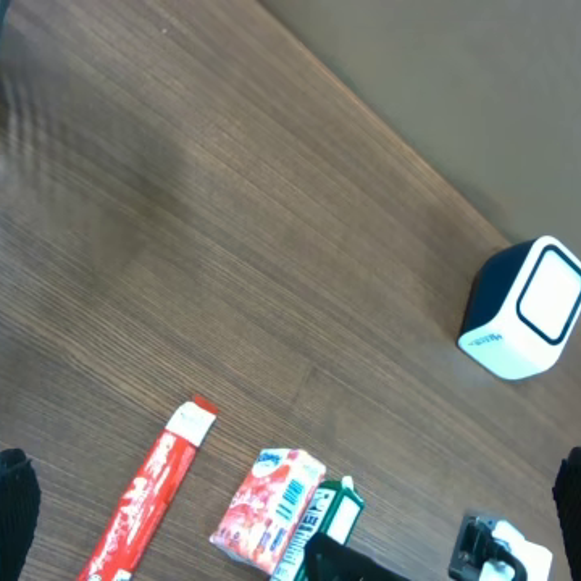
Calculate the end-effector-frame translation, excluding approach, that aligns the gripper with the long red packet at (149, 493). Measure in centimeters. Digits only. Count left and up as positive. [9.5, -18.7]
